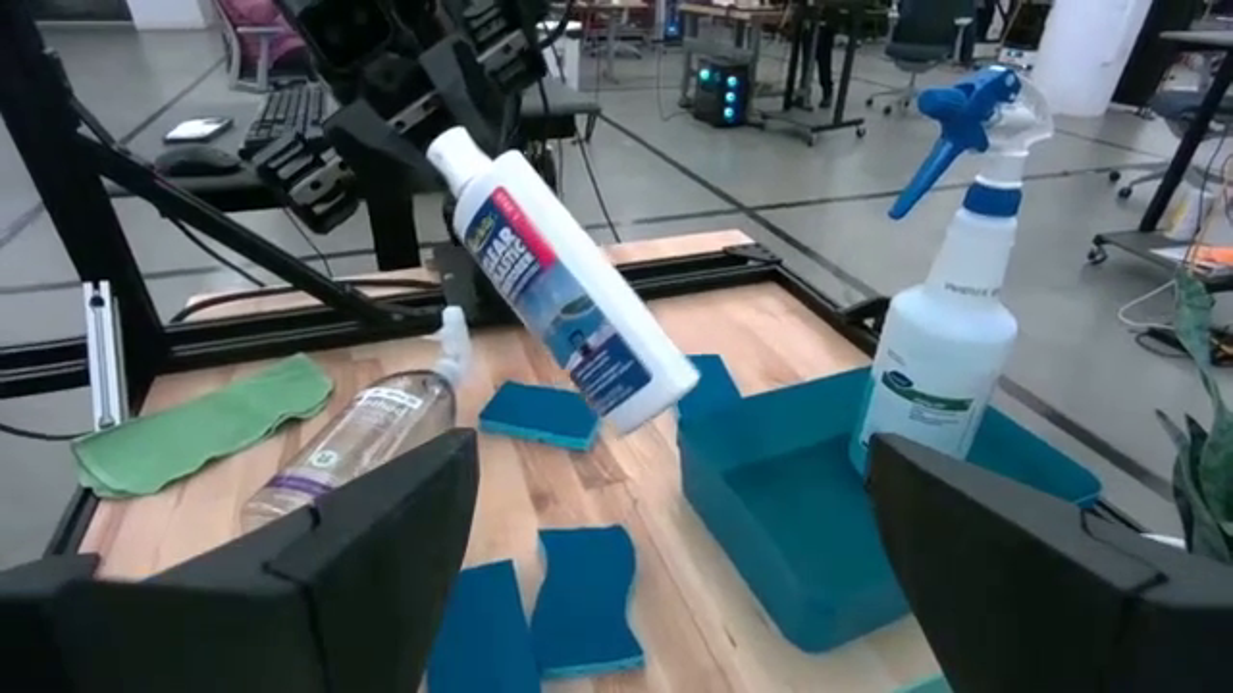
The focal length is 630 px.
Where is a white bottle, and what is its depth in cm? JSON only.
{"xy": [580, 308], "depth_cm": 30.6}
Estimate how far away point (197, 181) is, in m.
0.990
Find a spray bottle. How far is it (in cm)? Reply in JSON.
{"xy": [952, 328], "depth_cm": 42.5}
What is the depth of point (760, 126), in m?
5.181
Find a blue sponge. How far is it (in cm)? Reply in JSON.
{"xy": [584, 638], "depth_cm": 38.9}
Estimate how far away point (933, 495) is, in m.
0.087
